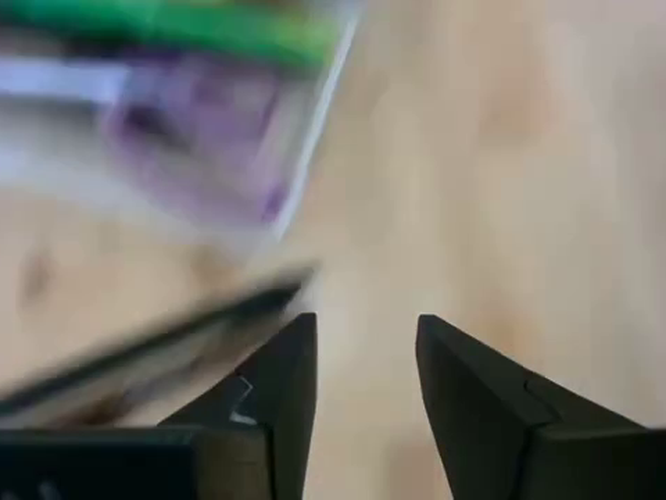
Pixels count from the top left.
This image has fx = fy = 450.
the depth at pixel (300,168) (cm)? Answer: 22.4 cm
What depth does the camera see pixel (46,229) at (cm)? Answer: 18.7 cm
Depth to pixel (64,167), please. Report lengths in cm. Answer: 19.6 cm
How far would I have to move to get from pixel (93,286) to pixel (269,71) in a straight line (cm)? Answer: 13.7 cm
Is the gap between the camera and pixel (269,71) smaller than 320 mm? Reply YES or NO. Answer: YES
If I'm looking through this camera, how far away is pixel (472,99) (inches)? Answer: 10.5 in
